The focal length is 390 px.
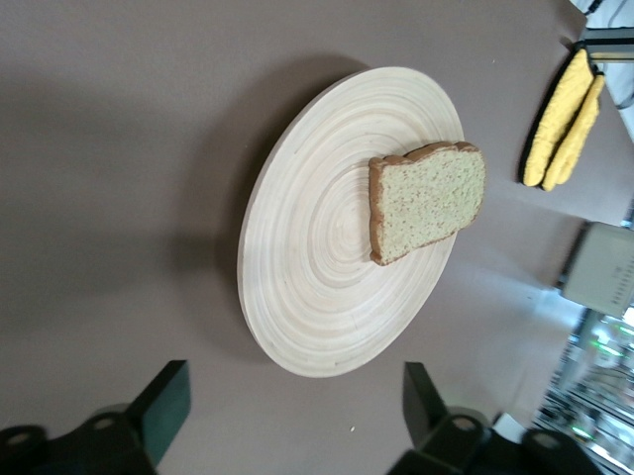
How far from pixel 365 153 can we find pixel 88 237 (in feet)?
0.78

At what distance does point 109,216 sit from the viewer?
0.24 metres

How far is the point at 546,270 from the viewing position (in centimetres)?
100.2

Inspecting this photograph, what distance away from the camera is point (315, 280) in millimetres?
373

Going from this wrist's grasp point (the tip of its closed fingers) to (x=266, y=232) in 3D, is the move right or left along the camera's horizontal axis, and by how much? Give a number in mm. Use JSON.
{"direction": "left", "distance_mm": 30}

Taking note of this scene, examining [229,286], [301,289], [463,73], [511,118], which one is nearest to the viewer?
[229,286]

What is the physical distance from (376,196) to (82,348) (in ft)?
0.90

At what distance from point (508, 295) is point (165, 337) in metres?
0.77

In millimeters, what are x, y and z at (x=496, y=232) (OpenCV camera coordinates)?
(315, -17, 682)

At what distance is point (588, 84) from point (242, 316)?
736 mm

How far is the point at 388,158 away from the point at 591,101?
1.871 feet

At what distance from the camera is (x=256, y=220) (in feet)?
0.89

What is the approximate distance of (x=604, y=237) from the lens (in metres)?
1.08

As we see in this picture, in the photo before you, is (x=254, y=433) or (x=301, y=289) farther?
(x=254, y=433)

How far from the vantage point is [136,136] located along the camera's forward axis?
0.24 metres

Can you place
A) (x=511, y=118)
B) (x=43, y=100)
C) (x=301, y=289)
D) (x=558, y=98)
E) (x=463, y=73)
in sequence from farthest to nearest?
(x=558, y=98) → (x=511, y=118) → (x=463, y=73) → (x=301, y=289) → (x=43, y=100)

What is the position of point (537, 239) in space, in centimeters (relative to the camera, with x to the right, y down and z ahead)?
(48.8, -0.4, 85.7)

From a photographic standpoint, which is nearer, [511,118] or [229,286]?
[229,286]

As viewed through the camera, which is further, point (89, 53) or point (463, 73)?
point (463, 73)

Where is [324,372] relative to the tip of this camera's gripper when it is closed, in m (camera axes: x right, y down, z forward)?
(0.015, 0.069, 0.221)

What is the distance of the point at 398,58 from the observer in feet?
1.23

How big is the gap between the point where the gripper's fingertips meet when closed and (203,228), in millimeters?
166

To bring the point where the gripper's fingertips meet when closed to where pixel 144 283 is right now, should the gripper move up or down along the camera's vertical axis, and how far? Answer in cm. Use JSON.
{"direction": "up", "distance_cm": 3.3}

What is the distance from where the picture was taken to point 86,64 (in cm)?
20.9

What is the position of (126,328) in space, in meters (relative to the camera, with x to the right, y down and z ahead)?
(-0.139, 0.062, 0.274)

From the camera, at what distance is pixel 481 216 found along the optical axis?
2.015 feet

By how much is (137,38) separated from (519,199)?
2.221ft
